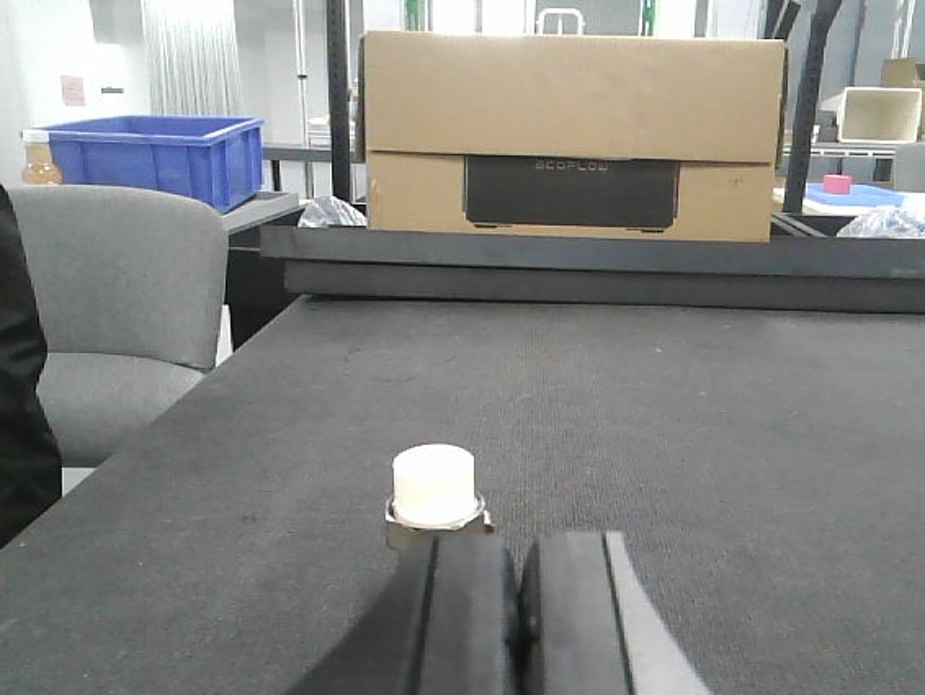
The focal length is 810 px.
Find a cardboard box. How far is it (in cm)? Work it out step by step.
Pixel: (572, 98)
Opposite edges: (367, 130), (777, 141)
Span in the image = sqrt((777 - 367)^2 + (141 - 130)^2) = 410 px
Physical span ≈ 44.3 cm
Distance from the camera = focal length * physical span / span in the image = 810 * 44.3 / 410 = 87.5 cm
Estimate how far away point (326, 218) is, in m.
1.30
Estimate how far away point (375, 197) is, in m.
0.89
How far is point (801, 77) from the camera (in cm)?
157.6
